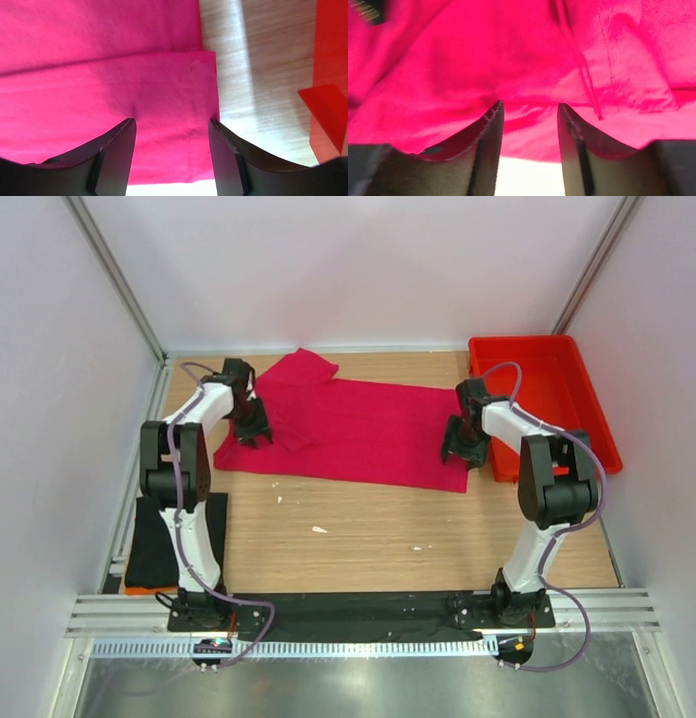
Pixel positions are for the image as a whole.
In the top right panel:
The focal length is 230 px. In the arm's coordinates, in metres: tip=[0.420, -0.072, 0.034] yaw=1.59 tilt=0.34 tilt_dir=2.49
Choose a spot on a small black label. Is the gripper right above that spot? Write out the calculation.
Small black label: pixel (367, 6)
Going straight down, the gripper lands at: (527, 92)
Gap right in the picture ≈ -0.075 m
Gap up in the picture ≈ 0.065 m
Picture right, in the arm's axes = (cos(yaw), sin(yaw)) = (cos(1.59), sin(1.59)) = (-0.019, 1.000)
Picture up, in the arm's axes = (-sin(yaw), cos(yaw)) = (-1.000, -0.019)
Move = gap right · picture right + gap up · picture up = -0.075 · (-0.019, 1.000) + 0.065 · (-1.000, -0.019) = (-0.064, -0.076) m
New position = tip + move = (0.420, -0.072) + (-0.064, -0.076) = (0.356, -0.148) m
Distance to move = √((-0.064)² + (-0.076)²) = 0.099 m
Lined up (within 0.02 m)? 0.099 ≥ 0.02, so no
